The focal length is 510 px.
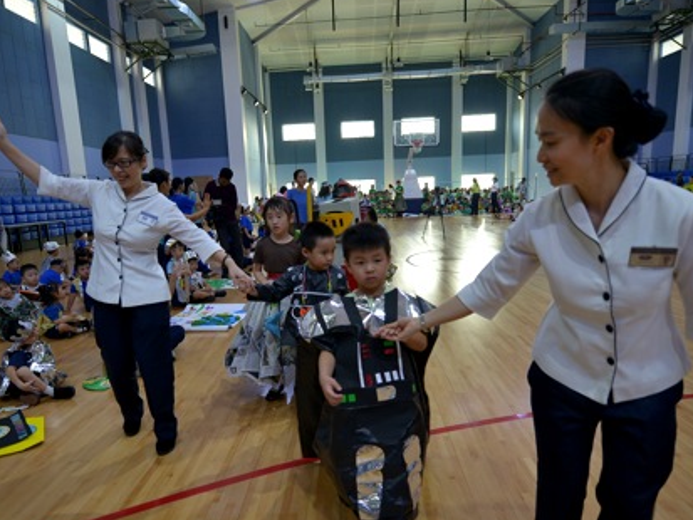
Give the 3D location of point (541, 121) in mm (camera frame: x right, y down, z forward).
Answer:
(462, -327, 1257)

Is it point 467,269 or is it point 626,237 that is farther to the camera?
point 467,269

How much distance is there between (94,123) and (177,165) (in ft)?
15.3

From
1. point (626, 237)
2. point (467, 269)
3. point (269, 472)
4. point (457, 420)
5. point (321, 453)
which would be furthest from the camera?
point (467, 269)

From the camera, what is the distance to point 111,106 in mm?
16544

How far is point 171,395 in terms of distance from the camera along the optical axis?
8.94 ft

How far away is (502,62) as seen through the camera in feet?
79.4

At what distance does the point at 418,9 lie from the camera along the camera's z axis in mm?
20713

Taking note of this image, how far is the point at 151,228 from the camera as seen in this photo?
2.49 meters

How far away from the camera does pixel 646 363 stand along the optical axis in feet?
4.18

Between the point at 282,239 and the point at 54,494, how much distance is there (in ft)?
6.56

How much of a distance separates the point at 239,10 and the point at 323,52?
6.67 meters

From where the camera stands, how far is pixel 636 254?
1215mm

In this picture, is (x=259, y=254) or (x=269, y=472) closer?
(x=269, y=472)

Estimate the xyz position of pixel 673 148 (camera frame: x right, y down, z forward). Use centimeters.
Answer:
(1148, -387, 1870)

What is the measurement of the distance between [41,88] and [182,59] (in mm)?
7409

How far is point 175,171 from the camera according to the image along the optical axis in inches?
790

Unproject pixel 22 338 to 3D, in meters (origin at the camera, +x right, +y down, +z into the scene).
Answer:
(-3.06, 0.74, 4.65)

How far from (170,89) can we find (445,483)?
801 inches

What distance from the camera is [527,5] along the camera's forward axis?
822 inches

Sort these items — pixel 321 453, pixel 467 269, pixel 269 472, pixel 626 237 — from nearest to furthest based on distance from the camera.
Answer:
pixel 626 237, pixel 321 453, pixel 269 472, pixel 467 269

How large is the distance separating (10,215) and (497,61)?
69.3 feet
